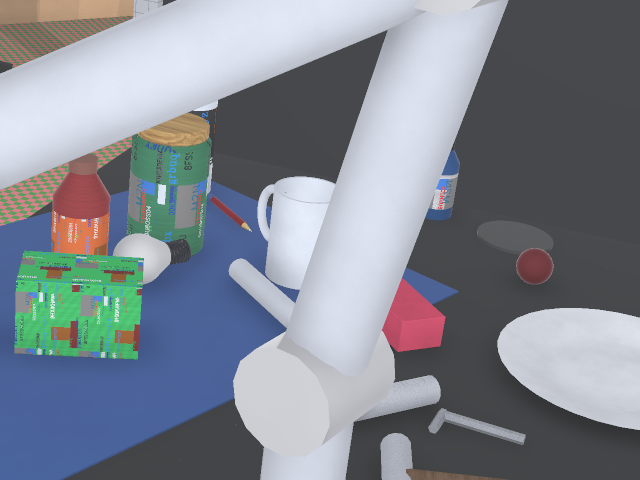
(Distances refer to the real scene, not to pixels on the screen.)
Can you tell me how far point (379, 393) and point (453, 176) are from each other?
74.1cm

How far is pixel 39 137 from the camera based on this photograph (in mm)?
714

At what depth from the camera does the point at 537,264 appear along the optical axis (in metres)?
1.449

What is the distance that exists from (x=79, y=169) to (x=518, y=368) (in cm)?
48.6

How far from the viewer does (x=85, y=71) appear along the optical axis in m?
0.710

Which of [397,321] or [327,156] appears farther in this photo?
[327,156]

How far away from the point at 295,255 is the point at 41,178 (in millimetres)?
2131

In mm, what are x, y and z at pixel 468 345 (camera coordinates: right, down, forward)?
(155, 110, 1317)

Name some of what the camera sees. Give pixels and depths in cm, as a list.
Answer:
- box (78, 305): 117.6 cm
- bottle (81, 210): 128.6 cm

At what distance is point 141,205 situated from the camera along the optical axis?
138.8 cm

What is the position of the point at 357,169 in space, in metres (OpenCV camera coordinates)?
(0.023, -0.044, 0.790)

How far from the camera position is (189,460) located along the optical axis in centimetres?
106.7

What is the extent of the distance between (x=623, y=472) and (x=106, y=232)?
0.573 metres

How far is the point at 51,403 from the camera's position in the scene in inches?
44.07

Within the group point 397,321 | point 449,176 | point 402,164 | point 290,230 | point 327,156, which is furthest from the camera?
point 327,156

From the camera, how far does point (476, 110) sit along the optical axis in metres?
1.689

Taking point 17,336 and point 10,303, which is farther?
point 10,303

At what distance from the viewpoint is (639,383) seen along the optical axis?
4.184 feet
